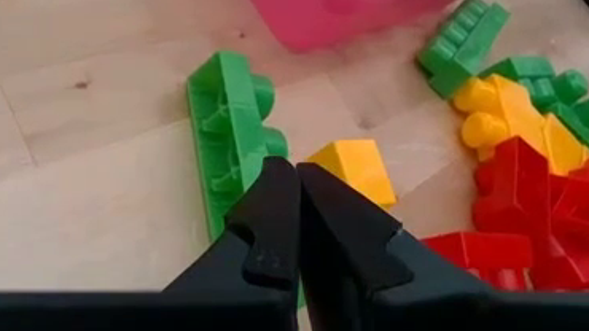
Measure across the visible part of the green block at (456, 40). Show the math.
Actual size ≈ 4.2 cm
Endpoints: (440, 27), (483, 61)
Size in the image = √((483 - 440)² + (61 - 27)²) = 55 px
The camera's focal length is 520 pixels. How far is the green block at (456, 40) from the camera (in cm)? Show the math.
Depth = focal length × actual size / size in the image = 520 × 4.2 / 55 = 39.7 cm
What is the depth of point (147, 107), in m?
0.26
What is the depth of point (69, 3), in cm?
26.9
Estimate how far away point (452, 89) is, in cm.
38.4
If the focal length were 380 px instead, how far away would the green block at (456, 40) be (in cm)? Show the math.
Depth = focal length × actual size / size in the image = 380 × 4.2 / 55 = 29.0 cm
